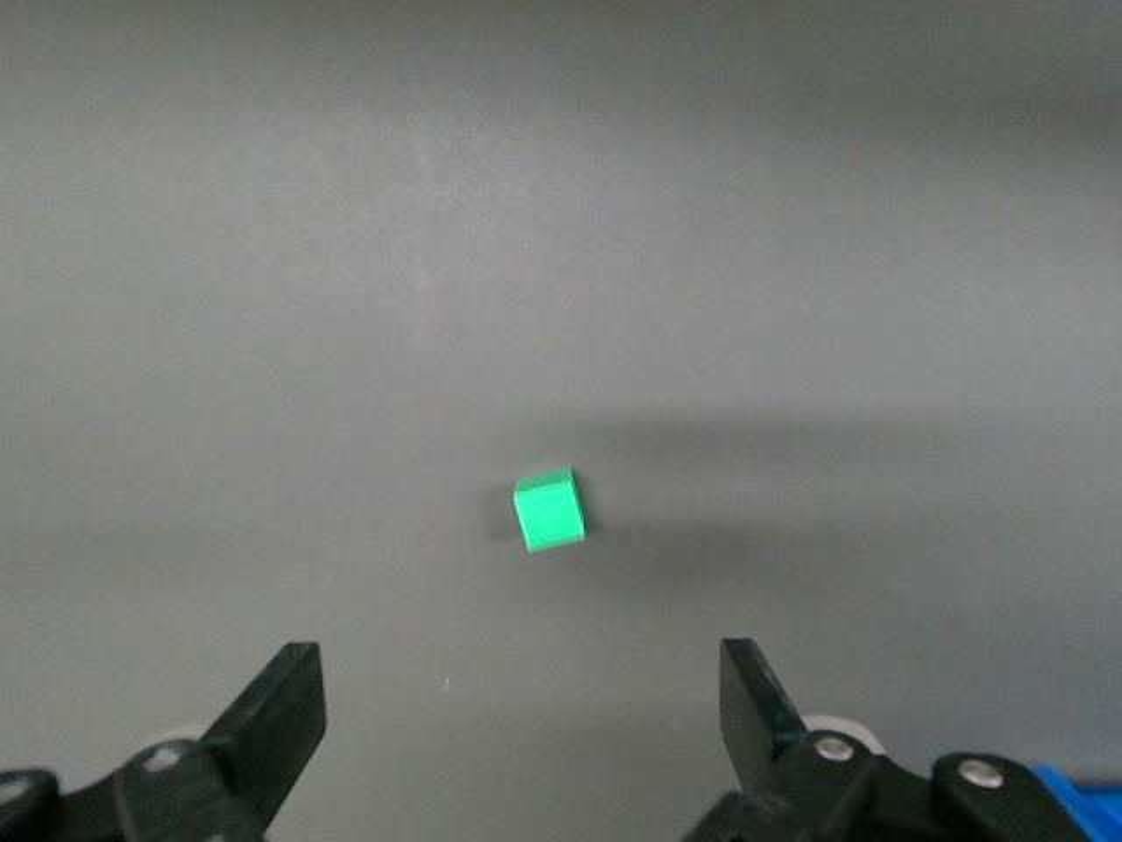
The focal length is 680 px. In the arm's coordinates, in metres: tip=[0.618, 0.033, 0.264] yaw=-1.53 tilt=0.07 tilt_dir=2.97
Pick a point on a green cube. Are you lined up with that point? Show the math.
Green cube: at (547, 500)
Going straight down, the gripper lands at: (556, 461)
Error right in the picture ≈ -0.005 m
Error up in the picture ≈ -0.017 m
Picture right, in the arm's axes = (cos(yaw), sin(yaw)) = (cos(-1.53), sin(-1.53)) = (0.041, -0.999)
Picture up, in the arm's axes = (-sin(yaw), cos(yaw)) = (0.999, 0.041)
Move = error right · picture right + error up · picture up = -0.005 · (0.041, -0.999) + (-0.017) · (0.999, 0.041) = (-0.017, 0.004) m
Goal = tip + move = (0.618, 0.033) + (-0.017, 0.004) = (0.601, 0.037) m
Length of the move = √((-0.017)² + 0.004²) = 0.017 m
Lined up (within 0.02 m)? 0.017 < 0.02, so yes
